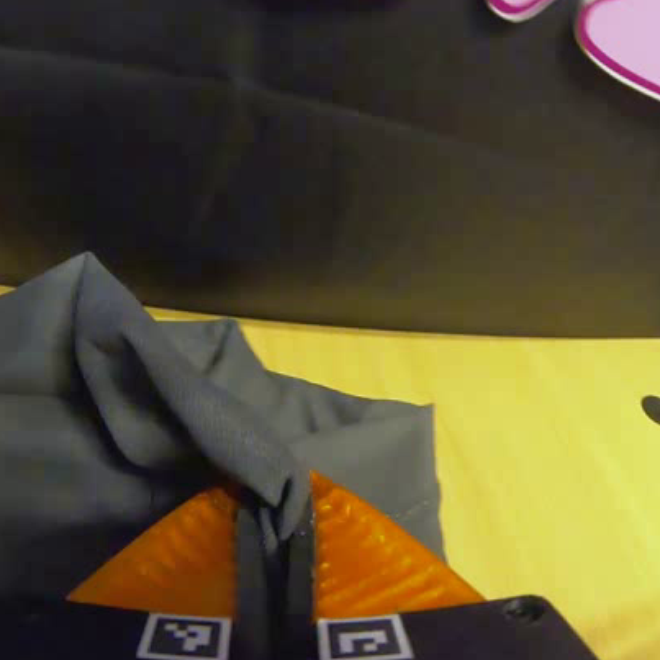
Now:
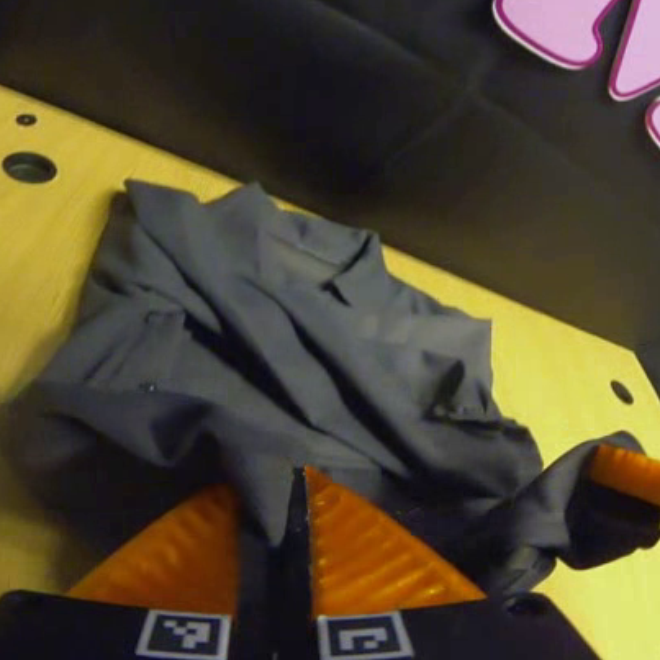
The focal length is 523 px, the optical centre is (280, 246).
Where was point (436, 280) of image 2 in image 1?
[350, 351]
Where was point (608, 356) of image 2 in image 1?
[628, 360]
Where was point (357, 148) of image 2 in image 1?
[137, 222]
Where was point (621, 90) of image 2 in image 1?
[513, 3]
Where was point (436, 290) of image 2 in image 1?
[347, 374]
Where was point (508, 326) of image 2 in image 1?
[475, 388]
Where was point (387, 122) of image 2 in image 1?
[148, 175]
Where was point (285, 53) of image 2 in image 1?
out of view
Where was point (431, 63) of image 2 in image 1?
[152, 65]
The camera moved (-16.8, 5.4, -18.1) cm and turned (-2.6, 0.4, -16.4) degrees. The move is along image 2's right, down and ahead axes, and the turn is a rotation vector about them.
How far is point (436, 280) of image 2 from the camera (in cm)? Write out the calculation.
In image 1: (350, 351)
Lens distortion: too large to triangulate
Estimated depth: about 64.4 cm
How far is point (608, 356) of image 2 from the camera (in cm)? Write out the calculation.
In image 1: (628, 360)
Lens distortion: too large to triangulate
Estimated depth: about 70.1 cm
